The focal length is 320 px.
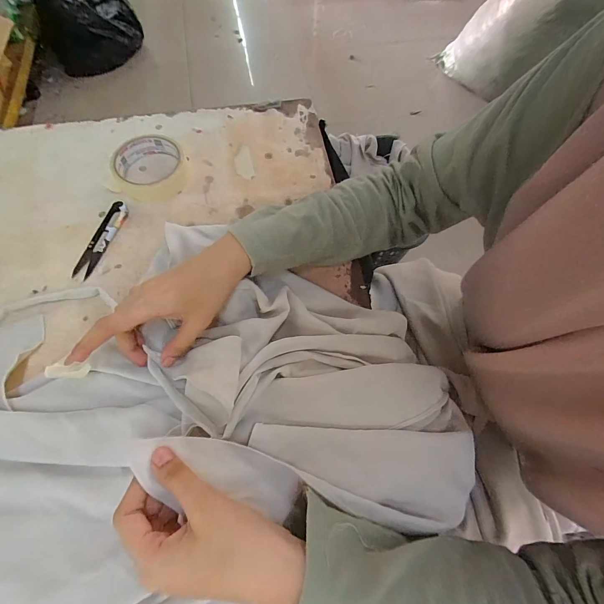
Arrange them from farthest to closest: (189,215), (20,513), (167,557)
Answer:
(189,215)
(20,513)
(167,557)

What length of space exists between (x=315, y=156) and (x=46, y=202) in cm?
34.7

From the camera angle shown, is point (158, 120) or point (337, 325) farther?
point (158, 120)

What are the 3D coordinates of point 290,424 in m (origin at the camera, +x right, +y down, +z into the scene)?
(-0.010, 0.110, 0.288)

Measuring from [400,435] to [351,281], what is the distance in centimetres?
16.9

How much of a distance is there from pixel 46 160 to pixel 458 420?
1.946 ft

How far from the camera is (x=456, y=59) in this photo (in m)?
1.47

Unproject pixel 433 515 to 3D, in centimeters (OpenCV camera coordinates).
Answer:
(11.3, 18.4, 27.7)

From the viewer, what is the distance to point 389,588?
0.665 ft

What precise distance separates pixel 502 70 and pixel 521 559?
1694 mm

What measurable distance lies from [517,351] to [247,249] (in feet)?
0.81

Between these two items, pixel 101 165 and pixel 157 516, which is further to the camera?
pixel 101 165

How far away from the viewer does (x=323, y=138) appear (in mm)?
457

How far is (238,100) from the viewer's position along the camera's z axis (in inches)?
87.70

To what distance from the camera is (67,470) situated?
0.27 metres

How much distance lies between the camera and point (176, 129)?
0.45 m

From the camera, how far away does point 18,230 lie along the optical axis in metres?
0.38

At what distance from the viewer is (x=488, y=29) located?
129.0 cm

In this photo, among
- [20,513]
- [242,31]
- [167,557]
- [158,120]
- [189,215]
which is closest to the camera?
[167,557]

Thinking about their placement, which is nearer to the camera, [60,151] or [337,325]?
[337,325]

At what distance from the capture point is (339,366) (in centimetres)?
30.3

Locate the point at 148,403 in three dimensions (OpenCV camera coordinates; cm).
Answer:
(-14.0, 9.2, 29.3)

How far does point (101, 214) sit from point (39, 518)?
0.31 meters
